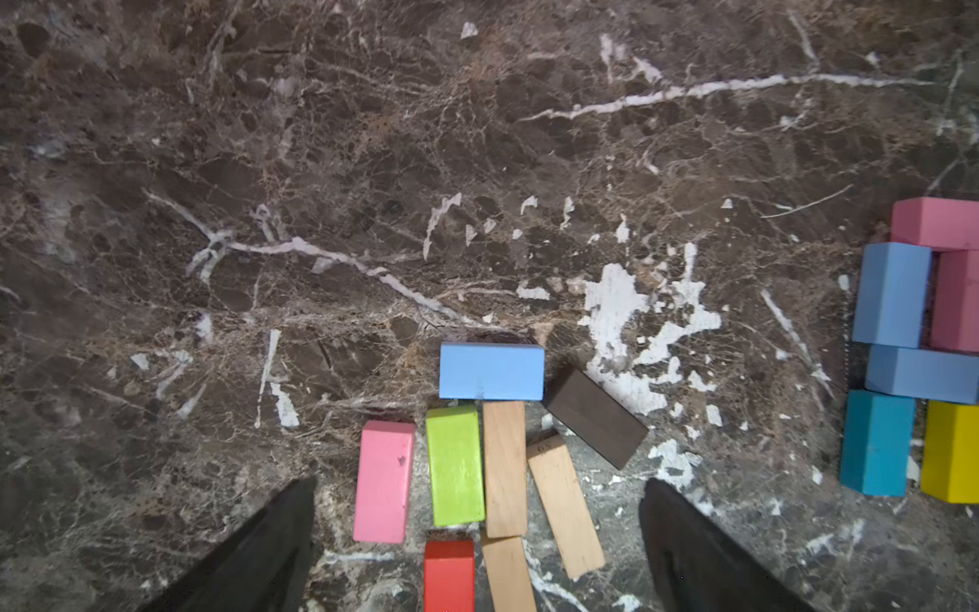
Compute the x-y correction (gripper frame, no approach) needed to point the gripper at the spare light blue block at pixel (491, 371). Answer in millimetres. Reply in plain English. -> To line the gripper up with the spare light blue block at pixel (491, 371) in its own frame, it should move 7 mm right and 33 mm down.
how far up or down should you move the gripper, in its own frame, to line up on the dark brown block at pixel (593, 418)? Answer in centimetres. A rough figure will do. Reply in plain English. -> The gripper's vertical error to the dark brown block at pixel (593, 418), expressed in its own frame, is 6 cm down.
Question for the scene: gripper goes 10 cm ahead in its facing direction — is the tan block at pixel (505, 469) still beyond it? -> no
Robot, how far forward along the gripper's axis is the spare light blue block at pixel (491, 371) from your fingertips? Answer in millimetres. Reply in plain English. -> In the gripper's forward direction, the gap from the tips to the spare light blue block at pixel (491, 371) measures 97 mm.
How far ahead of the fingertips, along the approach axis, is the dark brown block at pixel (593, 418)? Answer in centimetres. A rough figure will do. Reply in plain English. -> The remaining forward travel before the fingers are even with the dark brown block at pixel (593, 418) is 9 cm.
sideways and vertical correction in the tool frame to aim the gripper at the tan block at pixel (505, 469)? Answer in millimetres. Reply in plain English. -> Aligning the claw with the tan block at pixel (505, 469) in the gripper's own frame takes 15 mm right and 82 mm down.
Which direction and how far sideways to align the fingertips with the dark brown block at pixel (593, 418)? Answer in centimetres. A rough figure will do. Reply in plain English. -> The left-right offset of the dark brown block at pixel (593, 418) with respect to the end effector is 7 cm right.
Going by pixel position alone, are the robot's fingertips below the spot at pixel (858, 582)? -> No.
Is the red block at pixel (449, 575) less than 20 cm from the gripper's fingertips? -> yes
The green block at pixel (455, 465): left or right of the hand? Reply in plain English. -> To bring the tool in line with the green block at pixel (455, 465), nudge it left.
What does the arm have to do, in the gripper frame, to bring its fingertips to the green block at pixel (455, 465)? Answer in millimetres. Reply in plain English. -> The hand-frame displacement from the fingertips to the green block at pixel (455, 465) is 13 mm left, 78 mm down and 74 mm forward.
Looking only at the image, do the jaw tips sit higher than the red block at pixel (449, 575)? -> Yes.
